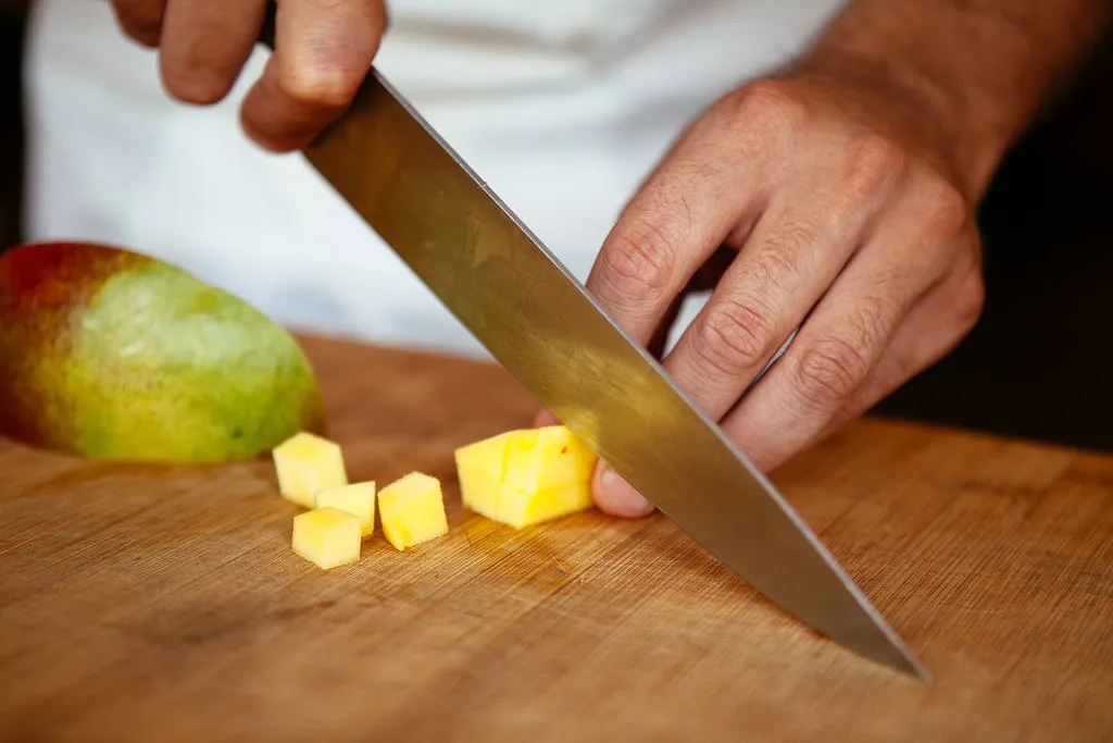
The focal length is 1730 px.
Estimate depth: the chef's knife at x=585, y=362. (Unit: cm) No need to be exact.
about 40 centimetres
